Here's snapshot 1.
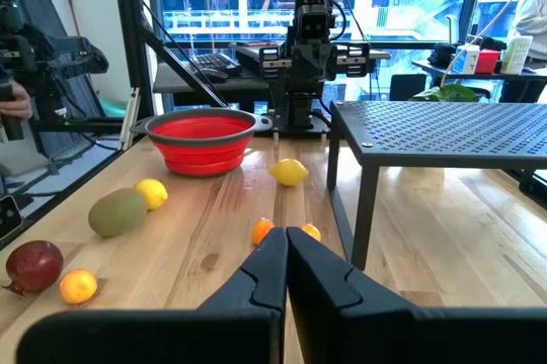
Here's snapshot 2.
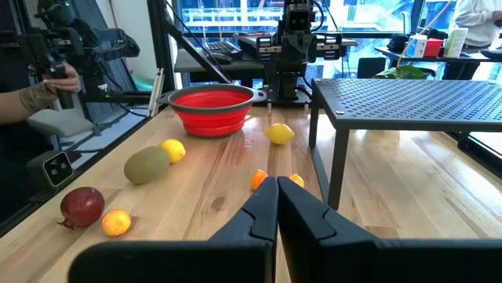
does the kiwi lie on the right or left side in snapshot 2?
left
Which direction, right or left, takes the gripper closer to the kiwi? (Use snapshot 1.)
left
